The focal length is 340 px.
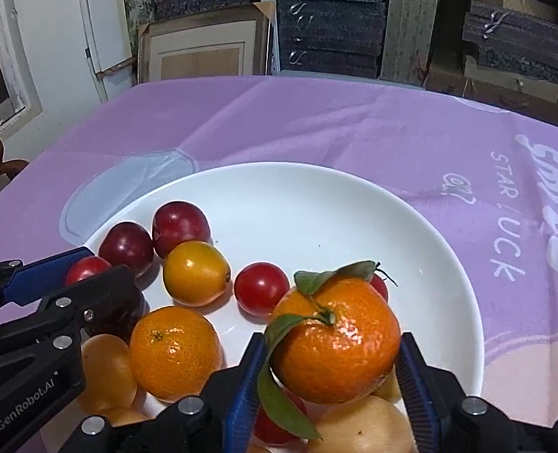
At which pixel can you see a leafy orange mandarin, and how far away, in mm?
(337, 342), 90 mm

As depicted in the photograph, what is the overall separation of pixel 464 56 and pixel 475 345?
1144 millimetres

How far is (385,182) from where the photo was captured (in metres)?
0.29

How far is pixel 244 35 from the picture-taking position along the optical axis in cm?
108.1

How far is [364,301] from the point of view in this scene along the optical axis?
0.10 meters

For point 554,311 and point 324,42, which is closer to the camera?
point 554,311

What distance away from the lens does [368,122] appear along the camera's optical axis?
377 millimetres

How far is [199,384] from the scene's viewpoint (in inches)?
5.57

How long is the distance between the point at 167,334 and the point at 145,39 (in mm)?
1501

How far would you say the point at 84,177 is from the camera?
1.223 feet

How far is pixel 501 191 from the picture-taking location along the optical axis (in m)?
0.26

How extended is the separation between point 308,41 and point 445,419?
128.1cm

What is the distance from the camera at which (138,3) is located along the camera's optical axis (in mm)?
1197

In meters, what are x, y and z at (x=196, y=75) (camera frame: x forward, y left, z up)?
(1.223, 0.342, 0.600)

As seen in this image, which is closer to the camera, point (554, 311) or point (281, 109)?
point (554, 311)

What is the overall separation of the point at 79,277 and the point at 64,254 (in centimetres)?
1.7

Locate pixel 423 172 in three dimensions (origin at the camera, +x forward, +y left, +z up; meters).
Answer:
(0.295, -0.134, 0.053)

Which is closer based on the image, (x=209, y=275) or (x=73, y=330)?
(x=73, y=330)
